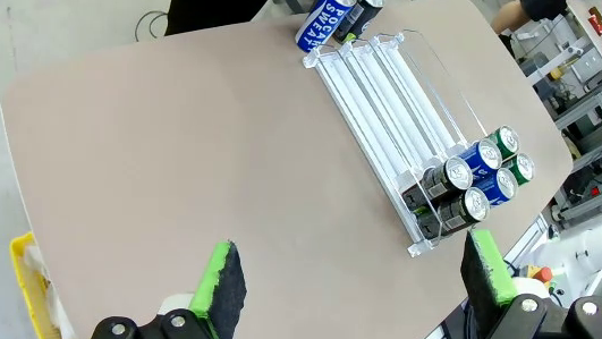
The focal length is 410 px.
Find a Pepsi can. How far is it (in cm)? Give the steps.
Location: (484, 159)
Edge pixels: (473, 143), (493, 174)
Apparent size = sqrt((493 - 473)^2 + (174 - 143)^2) = 37 px
Real size ≈ 5.7 cm
Distance from the camera = focal length * real size / apparent size = 410 * 5.7 / 37 = 63.2 cm
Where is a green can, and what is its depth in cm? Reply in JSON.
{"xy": [519, 164], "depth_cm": 63.0}
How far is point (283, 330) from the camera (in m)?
0.49
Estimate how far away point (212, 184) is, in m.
0.53
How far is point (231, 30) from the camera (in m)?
0.66
